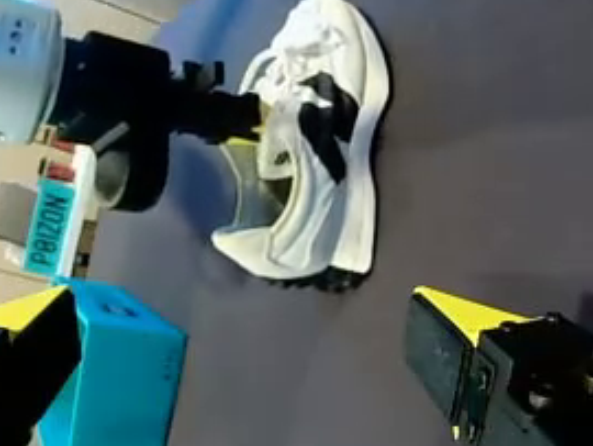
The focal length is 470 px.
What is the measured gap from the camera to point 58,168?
181.3 centimetres

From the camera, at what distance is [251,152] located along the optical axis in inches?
15.67

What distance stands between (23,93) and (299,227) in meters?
0.218

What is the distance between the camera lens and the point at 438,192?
346mm

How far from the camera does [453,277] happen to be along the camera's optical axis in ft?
1.054

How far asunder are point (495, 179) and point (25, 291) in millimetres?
2654

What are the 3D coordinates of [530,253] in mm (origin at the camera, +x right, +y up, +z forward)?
(151, -27, 276)

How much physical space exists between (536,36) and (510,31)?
2.5 cm

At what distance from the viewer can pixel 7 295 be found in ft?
7.441

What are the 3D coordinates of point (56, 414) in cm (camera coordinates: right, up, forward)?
(-45.6, -41.0, 79.0)

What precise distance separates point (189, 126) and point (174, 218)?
439mm

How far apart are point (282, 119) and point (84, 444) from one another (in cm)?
50.4

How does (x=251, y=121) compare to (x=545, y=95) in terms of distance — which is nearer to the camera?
(x=545, y=95)

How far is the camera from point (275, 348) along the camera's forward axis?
46.7cm

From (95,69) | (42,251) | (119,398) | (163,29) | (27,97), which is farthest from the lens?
(42,251)

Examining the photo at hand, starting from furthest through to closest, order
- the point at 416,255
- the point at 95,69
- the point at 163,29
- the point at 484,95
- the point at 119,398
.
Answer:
the point at 163,29, the point at 119,398, the point at 416,255, the point at 484,95, the point at 95,69

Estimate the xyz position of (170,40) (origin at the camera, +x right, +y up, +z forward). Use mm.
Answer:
(-295, 422, 998)

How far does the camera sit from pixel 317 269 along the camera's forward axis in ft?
1.231

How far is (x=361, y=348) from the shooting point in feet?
1.240

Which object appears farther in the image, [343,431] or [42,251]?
[42,251]

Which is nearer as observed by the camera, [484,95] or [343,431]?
[484,95]

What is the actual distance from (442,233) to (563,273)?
10.3 centimetres

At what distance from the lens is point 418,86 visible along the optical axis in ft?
1.237
